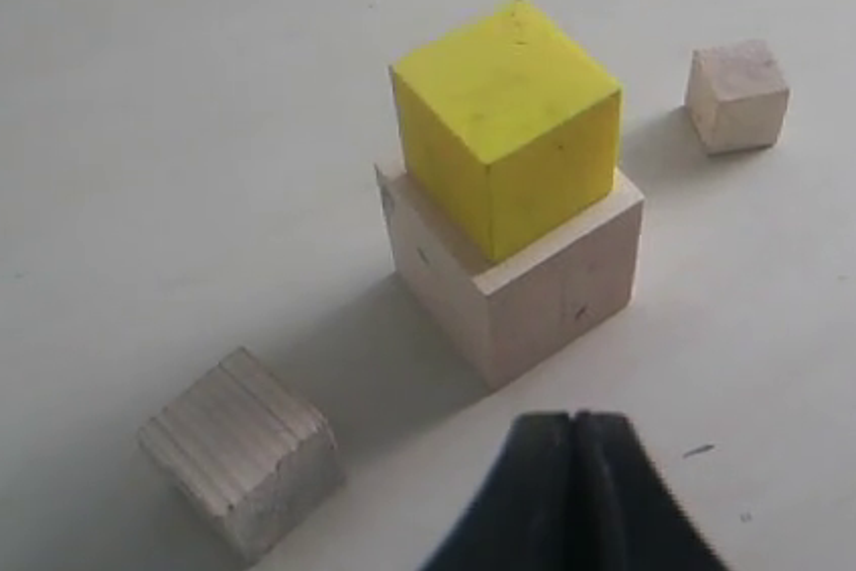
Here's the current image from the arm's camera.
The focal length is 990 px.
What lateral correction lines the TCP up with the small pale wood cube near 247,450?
Maybe 11.8 cm left.
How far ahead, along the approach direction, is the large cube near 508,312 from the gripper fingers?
Estimated 24.9 cm.
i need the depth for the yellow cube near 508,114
33.9 cm or so.
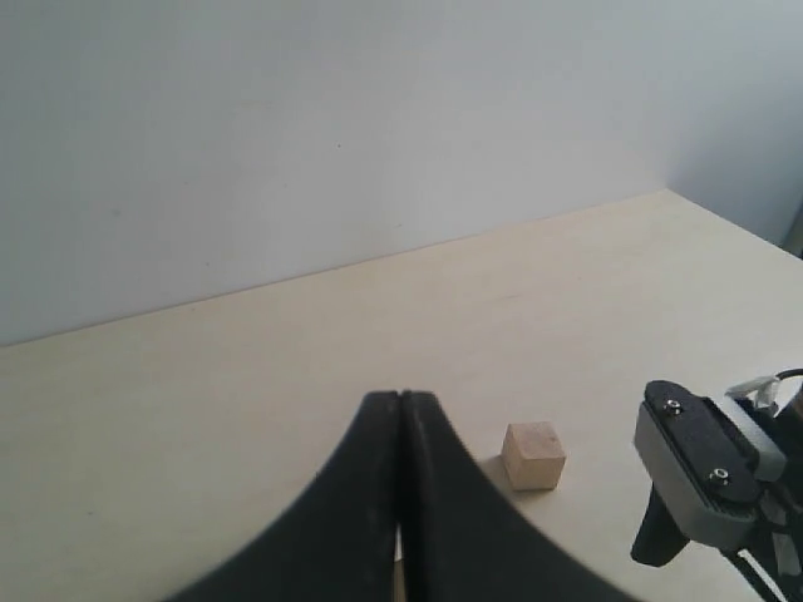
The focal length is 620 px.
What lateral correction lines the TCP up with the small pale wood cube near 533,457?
Maybe 10.7 cm right.
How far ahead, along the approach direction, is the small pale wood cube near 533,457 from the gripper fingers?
Estimated 31.6 cm.
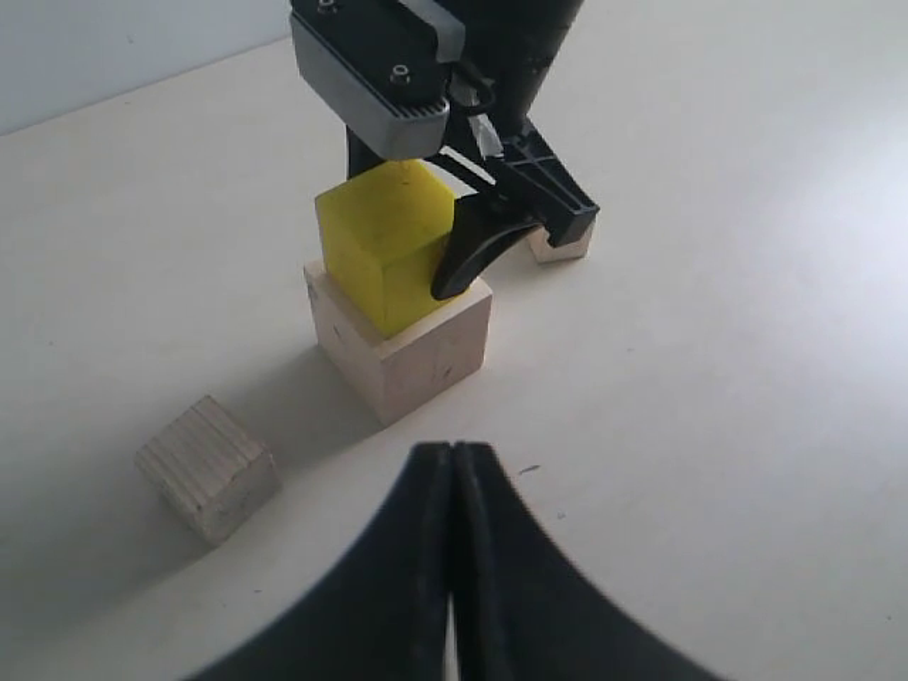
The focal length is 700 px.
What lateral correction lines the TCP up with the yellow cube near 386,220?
Maybe 3.4 cm left.
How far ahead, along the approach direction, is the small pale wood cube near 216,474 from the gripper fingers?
Estimated 20.3 cm.
